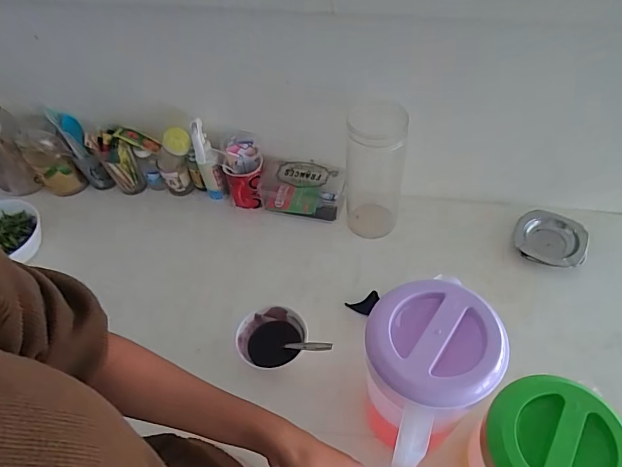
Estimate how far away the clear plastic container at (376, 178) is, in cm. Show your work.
Endpoints: (378, 101), (374, 238)
Physical span ~ 22.8 cm
Span in pixels = sqrt((378 - 374)**2 + (238 - 101)**2) = 137 px
Focal length ~ 420 px
Distance from the camera = focal length * physical span / span in pixels = 420 * 22.8 / 137 = 69.9 cm
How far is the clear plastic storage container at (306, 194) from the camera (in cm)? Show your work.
Endpoints: (259, 181), (342, 195)
Physical span ~ 15.3 cm
Span in pixels = sqrt((342 - 259)**2 + (195 - 181)**2) = 84 px
Distance from the camera = focal length * physical span / span in pixels = 420 * 15.3 / 84 = 76.5 cm
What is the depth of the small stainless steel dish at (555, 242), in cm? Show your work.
Endpoints: (512, 238), (588, 238)
Physical span ~ 13.1 cm
Span in pixels = 588 - 512 = 76 px
Distance from the camera = focal length * physical span / span in pixels = 420 * 13.1 / 76 = 72.4 cm
